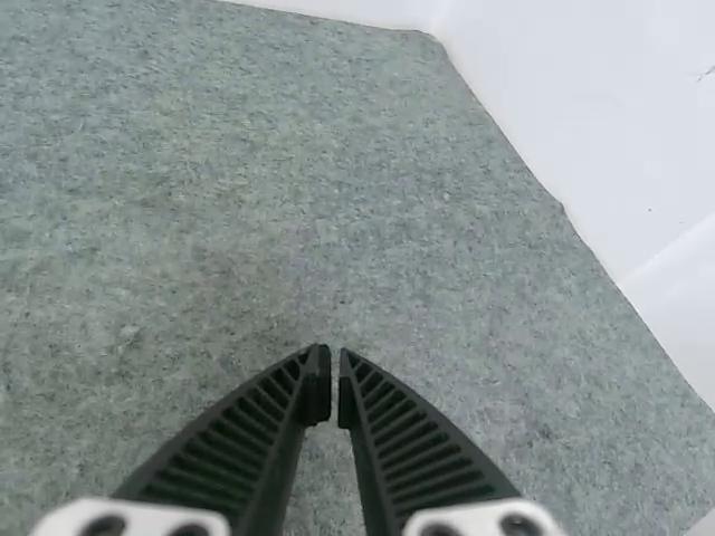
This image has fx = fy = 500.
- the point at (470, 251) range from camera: 45 cm.
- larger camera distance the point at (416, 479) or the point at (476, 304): The point at (476, 304).
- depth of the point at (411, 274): 41 cm.
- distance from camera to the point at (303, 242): 38 cm.
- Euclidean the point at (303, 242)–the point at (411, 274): 9 cm.
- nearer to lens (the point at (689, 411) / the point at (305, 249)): The point at (305, 249).
